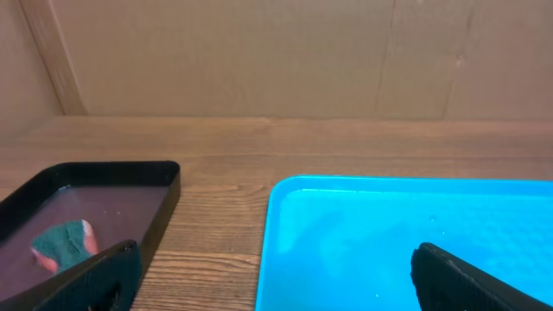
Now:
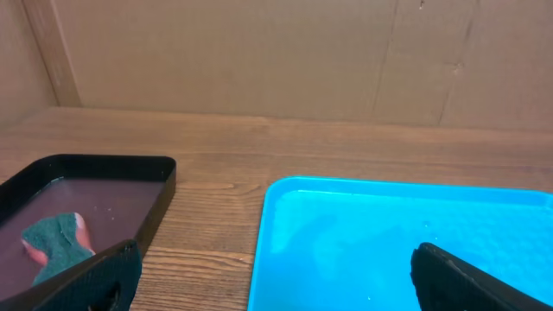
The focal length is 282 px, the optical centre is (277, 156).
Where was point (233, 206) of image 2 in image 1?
[238, 207]
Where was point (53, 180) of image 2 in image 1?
[60, 189]
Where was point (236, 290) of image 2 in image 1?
[243, 291]
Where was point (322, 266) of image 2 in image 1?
[329, 264]
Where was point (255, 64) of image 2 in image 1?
[255, 65]
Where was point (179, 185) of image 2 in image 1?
[184, 188]
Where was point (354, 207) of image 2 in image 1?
[359, 204]
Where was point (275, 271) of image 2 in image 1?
[282, 271]
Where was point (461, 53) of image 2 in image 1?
[463, 44]
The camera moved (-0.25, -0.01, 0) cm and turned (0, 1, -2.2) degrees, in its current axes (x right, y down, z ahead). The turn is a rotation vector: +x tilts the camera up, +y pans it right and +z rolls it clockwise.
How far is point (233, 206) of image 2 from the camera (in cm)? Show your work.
Match in image 1: (238, 207)
Lens distortion: small
Corrected for the turn = (238, 207) rotated by (0, -1, 2.2) degrees = (231, 206)
Shift in x = 231 - 233 = -2 px, too small to triangulate
Depth by eye ≈ 36.6 cm
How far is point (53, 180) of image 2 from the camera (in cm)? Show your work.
Match in image 1: (60, 189)
Lens distortion: small
Corrected for the turn = (60, 189) rotated by (0, -1, 2.2) degrees = (51, 181)
Shift in x = 51 - 53 = -2 px, too small to triangulate
Depth by eye ≈ 38.2 cm
